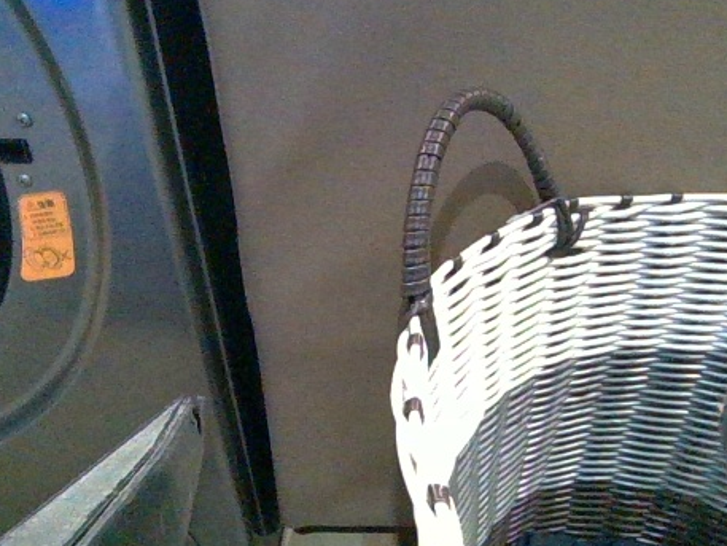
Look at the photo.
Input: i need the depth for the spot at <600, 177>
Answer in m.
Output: 0.393
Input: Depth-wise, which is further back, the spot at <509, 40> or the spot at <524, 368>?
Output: spot at <524, 368>
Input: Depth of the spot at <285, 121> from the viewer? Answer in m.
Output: 0.387
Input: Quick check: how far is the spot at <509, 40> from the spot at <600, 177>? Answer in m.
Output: 0.106
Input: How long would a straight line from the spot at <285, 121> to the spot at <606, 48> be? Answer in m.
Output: 0.192
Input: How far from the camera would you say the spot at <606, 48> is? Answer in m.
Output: 0.351
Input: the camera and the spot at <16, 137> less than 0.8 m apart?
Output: yes
